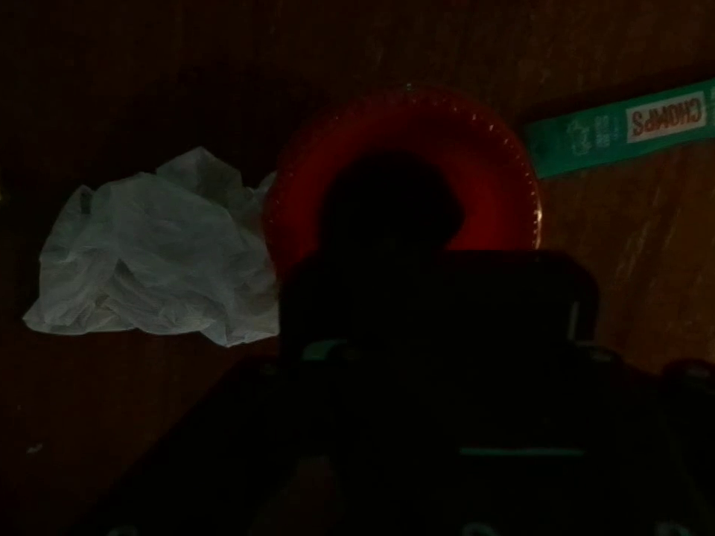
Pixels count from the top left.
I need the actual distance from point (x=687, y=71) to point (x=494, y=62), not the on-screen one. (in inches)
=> 4.6 in
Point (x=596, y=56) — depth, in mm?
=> 317 mm
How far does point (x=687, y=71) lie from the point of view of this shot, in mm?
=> 326 mm
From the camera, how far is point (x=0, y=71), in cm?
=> 28.5 cm
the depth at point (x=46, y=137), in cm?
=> 29.8 cm
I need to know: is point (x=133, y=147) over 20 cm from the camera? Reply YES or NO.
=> YES
